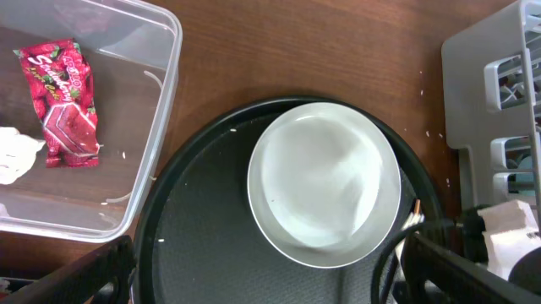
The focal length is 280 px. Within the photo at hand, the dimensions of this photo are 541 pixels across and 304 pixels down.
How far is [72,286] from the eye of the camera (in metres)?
0.066

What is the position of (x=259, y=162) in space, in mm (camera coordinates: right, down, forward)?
(-13, 11, 311)

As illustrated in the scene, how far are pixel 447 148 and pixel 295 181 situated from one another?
23.1cm

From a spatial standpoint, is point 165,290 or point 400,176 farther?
point 400,176

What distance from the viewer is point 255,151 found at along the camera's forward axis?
30.8cm

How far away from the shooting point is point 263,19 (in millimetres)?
350

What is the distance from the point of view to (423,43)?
40.2 centimetres

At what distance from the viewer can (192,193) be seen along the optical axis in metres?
0.297

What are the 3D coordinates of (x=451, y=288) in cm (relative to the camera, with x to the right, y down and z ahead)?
(4.8, 3.6, 7.2)

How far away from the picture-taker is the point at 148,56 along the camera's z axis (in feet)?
0.948

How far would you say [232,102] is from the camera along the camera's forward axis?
325mm

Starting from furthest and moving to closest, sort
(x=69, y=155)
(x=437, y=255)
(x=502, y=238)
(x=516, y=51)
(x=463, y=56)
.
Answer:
(x=463, y=56)
(x=516, y=51)
(x=69, y=155)
(x=502, y=238)
(x=437, y=255)

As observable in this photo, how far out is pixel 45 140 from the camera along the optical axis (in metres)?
0.263

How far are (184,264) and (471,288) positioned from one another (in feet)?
0.899

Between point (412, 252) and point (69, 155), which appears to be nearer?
point (412, 252)

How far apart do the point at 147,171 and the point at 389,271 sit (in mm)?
301

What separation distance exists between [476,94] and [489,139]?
0.208 ft

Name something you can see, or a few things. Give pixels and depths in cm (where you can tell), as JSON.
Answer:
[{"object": "red wrapper", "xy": [66, 101], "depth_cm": 27.3}, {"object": "white napkin", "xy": [13, 156], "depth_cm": 25.3}, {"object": "plate", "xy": [325, 194], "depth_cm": 32.9}, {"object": "clear tub", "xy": [161, 127]}]
